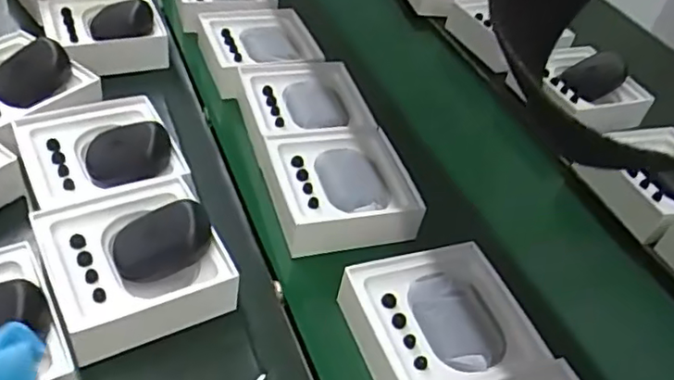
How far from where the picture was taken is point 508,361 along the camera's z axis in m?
0.523

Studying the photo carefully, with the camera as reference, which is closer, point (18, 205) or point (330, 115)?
point (18, 205)

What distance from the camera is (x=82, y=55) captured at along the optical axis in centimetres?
76.3

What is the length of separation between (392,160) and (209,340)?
27.6 cm

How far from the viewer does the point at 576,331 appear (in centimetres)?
65.5

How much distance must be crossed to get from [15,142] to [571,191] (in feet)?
2.032

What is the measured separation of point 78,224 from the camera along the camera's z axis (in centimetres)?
54.3

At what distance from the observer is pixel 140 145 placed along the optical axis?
61.9 centimetres

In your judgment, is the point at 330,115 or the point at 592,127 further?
the point at 592,127

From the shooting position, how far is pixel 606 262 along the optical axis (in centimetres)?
67.8

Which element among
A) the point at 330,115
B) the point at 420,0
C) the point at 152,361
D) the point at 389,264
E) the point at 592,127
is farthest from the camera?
the point at 420,0

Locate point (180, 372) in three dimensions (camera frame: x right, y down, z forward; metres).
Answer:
(-0.126, 0.147, 0.508)

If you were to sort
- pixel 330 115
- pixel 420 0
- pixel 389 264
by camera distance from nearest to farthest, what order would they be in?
pixel 389 264 → pixel 330 115 → pixel 420 0

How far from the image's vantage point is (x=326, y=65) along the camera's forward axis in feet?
2.617

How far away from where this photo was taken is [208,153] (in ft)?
2.349

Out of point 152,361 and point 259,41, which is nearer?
point 152,361

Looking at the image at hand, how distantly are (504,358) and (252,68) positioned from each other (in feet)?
1.520

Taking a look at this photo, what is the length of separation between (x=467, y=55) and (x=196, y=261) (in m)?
0.587

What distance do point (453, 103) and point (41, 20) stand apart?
1.989 feet

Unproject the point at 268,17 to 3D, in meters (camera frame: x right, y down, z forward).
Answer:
(-0.094, -0.239, 0.869)

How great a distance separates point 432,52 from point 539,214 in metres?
0.345

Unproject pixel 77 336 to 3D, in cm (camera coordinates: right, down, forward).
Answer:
(-19.0, 10.8, 46.1)

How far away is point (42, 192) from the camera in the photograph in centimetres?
57.4
